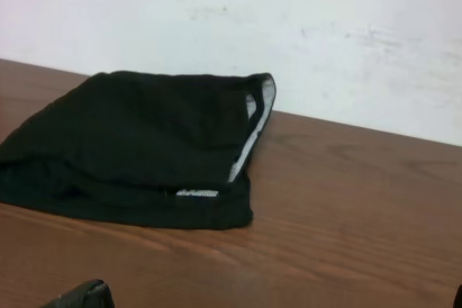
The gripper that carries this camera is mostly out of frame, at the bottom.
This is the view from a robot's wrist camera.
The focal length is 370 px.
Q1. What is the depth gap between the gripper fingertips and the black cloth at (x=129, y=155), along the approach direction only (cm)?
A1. 25.7 cm

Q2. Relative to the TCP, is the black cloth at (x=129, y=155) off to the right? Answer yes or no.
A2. no

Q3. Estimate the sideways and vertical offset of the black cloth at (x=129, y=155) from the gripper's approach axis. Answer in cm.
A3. left by 15.4 cm; down by 7.4 cm

